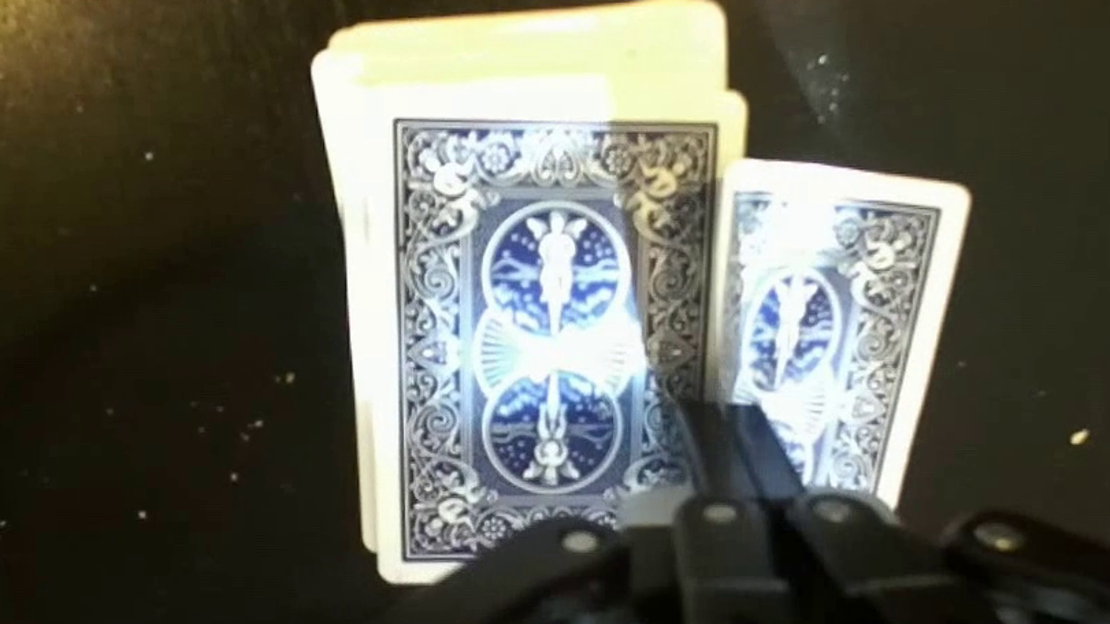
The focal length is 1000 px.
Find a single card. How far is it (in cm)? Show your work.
Pixel: (847, 307)
Edges: (718, 307), (935, 347)
Apparent size = sqrt((935 - 718)^2 + (347 - 307)^2) = 221 px
True size: about 4.1 cm
Distance from the camera = focal length * true size / apparent size = 1000 * 4.1 / 221 = 18.6 cm
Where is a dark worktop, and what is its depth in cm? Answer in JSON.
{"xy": [6, 470], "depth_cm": 18.5}
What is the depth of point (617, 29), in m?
0.169
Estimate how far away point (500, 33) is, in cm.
16.9
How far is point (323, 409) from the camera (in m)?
0.186
